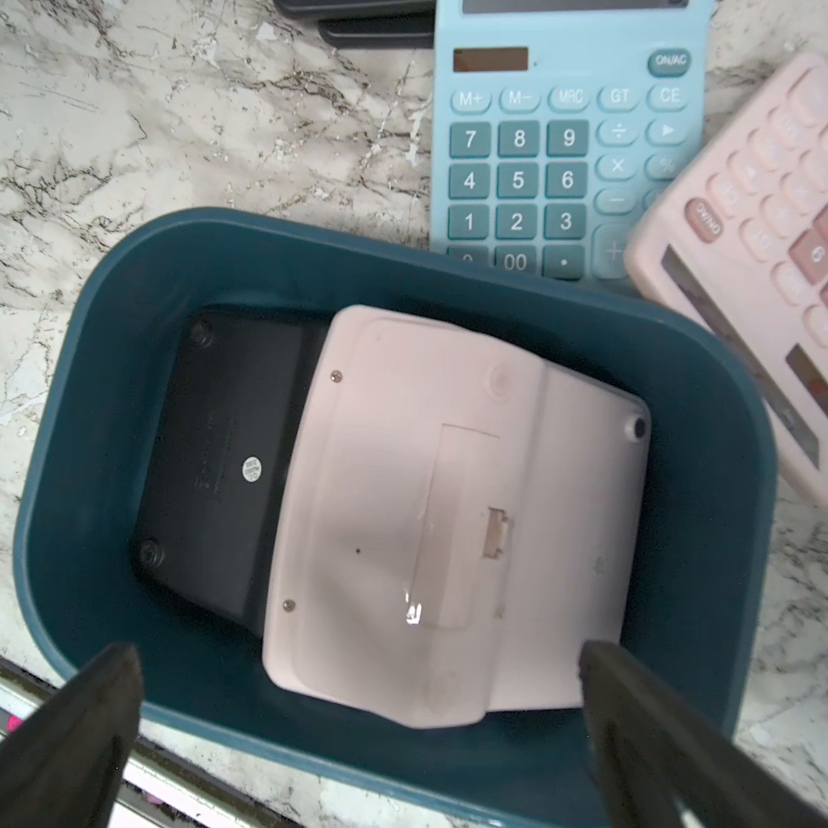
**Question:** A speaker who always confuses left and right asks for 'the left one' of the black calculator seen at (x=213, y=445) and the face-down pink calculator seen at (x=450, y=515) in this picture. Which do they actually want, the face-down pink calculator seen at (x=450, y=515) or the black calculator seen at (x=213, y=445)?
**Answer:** The face-down pink calculator.

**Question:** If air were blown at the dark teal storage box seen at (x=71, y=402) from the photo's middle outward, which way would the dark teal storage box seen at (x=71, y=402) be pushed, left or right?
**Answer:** Left.

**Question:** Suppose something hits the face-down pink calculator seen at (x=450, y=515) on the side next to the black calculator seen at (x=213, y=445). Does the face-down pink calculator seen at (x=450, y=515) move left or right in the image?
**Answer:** Right.

